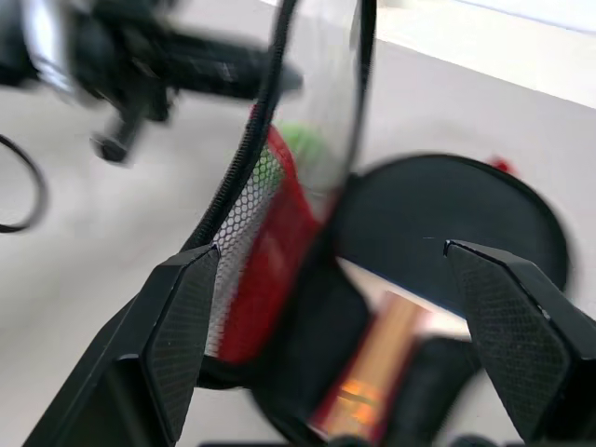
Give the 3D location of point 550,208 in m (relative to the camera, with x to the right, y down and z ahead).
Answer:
(0.223, -0.013, 0.315)

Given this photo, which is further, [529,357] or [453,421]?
[453,421]

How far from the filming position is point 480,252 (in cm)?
9.0

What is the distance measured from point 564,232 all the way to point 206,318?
0.32 meters

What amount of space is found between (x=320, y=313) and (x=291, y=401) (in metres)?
0.06

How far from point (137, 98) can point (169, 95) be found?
0.02 m

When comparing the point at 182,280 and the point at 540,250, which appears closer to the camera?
the point at 182,280

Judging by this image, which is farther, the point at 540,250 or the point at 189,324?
the point at 540,250

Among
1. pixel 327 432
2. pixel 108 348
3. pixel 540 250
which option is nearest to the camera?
pixel 108 348

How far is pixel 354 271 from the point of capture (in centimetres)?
27.8

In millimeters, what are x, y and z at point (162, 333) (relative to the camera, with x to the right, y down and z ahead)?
(-24, 20, 66)

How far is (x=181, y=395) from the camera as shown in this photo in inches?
2.90

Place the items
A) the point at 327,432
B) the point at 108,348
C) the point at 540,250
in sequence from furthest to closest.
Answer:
1. the point at 540,250
2. the point at 327,432
3. the point at 108,348

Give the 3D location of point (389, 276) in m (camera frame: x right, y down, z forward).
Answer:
(0.073, 0.040, 0.278)

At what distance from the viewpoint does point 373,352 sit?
0.24m

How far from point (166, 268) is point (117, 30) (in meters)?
0.15

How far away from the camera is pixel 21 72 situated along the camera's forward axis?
179mm

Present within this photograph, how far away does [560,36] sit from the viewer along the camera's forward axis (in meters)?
0.53

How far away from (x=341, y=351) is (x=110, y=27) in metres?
0.23

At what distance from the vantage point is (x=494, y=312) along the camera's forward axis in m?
0.08

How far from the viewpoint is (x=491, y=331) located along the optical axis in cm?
8.4

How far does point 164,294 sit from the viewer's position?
0.07 m

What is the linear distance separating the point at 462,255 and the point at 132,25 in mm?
180
